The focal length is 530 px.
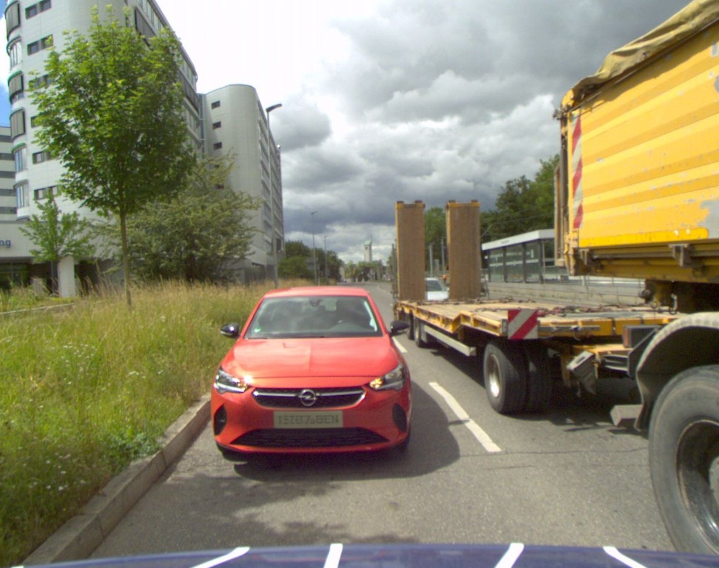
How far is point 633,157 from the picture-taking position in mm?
2820

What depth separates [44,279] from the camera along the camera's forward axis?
38.0m

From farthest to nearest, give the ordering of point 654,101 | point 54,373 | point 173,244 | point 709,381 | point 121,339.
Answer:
1. point 173,244
2. point 121,339
3. point 54,373
4. point 709,381
5. point 654,101

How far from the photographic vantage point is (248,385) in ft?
14.0

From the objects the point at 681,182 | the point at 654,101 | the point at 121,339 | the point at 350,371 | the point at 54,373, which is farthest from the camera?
the point at 121,339

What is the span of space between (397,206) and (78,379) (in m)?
10.0

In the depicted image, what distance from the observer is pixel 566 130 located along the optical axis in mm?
3414

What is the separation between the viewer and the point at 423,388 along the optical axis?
7.82 metres

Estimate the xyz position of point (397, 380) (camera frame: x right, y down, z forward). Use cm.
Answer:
(32, 82, 453)

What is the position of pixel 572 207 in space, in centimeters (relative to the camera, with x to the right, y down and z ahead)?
(136, -49, 347)

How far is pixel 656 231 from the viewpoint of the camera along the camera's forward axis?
261cm

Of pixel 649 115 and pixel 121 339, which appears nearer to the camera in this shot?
pixel 649 115

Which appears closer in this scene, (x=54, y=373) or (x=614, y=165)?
(x=614, y=165)

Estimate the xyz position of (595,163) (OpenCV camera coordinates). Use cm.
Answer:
(140, -71, 323)

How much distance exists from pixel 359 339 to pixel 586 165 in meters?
3.38

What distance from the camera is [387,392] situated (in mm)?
4240

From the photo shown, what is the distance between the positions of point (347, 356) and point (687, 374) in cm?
278

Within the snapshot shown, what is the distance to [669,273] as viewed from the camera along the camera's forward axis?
8.82ft

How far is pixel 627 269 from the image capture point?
3076 millimetres

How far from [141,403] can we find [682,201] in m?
4.92

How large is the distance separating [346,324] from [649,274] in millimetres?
3687

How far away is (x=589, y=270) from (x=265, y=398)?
247 centimetres
